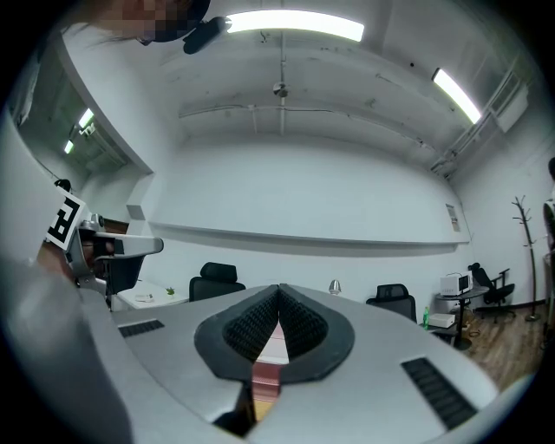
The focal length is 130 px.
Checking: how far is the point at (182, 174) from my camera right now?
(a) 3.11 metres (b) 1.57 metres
b
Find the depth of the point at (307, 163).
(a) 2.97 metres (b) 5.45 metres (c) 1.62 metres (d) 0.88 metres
c
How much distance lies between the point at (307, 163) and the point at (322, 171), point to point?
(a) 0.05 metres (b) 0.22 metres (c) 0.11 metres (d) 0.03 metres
b
